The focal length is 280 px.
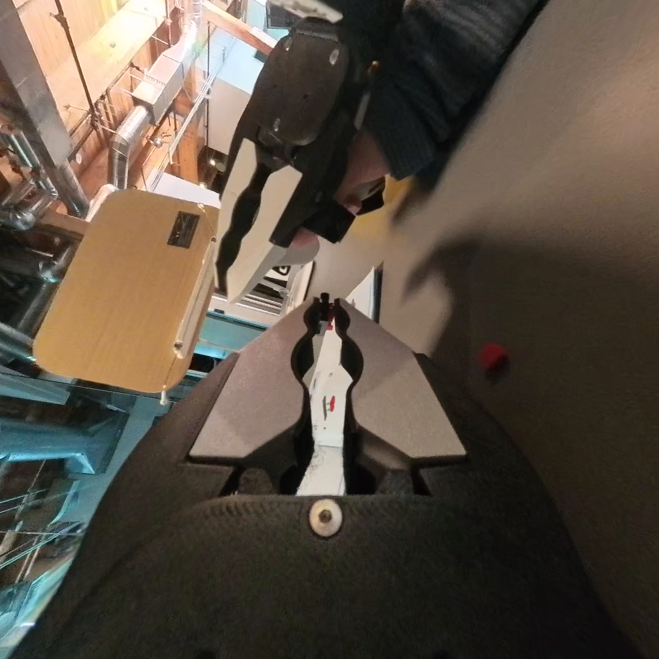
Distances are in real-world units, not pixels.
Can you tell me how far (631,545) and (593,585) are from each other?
0.044ft

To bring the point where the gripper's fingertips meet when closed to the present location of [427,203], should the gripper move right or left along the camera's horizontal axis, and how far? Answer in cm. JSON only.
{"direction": "right", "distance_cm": 6.4}

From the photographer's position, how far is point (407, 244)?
0.191 metres

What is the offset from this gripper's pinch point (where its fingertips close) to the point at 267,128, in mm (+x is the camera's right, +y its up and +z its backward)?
(-36, 100, -6)

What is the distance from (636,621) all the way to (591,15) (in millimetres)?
192

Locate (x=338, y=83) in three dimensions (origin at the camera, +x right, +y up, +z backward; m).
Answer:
(0.004, 0.116, -0.130)

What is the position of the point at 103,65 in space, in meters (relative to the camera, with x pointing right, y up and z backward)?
(-2.808, 3.282, -3.440)

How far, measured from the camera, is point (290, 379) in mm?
85

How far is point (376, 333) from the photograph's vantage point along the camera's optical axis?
0.349 feet

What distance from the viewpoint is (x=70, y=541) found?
447.5 centimetres

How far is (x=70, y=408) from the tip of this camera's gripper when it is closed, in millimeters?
5631

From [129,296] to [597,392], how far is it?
561 mm

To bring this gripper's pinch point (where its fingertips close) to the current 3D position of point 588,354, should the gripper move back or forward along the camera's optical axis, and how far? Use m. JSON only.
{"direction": "back", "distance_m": 0.074}

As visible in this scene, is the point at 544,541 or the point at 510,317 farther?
the point at 510,317

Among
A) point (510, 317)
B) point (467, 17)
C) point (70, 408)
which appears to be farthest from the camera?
point (70, 408)

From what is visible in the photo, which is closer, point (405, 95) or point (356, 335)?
point (356, 335)

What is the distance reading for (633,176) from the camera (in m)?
0.079

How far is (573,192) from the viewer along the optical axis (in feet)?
0.310

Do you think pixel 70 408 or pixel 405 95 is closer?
pixel 405 95

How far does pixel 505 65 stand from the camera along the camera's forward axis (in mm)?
146

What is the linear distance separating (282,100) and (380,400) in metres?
0.168

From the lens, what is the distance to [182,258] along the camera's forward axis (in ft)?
1.582

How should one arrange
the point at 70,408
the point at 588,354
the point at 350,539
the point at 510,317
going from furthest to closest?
the point at 70,408, the point at 510,317, the point at 588,354, the point at 350,539

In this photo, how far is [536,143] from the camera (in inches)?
4.47

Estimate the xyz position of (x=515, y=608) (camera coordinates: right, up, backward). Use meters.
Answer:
(0.027, -0.041, -0.041)

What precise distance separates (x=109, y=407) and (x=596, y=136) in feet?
20.951

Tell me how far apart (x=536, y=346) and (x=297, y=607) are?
0.096 metres
